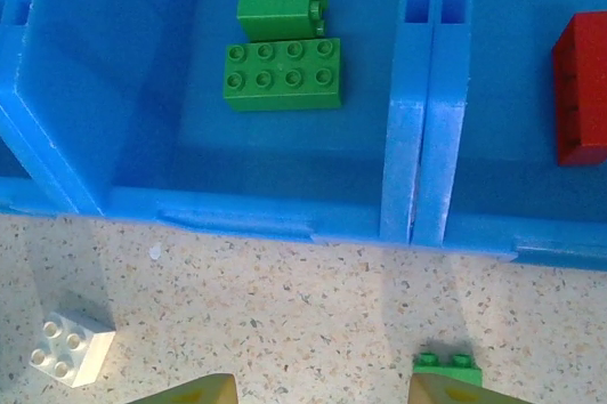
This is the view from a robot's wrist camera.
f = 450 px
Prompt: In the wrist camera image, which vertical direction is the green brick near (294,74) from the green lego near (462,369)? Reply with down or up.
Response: up

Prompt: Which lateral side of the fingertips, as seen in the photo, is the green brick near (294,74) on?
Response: left

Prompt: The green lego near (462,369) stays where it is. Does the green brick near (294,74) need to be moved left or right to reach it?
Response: right

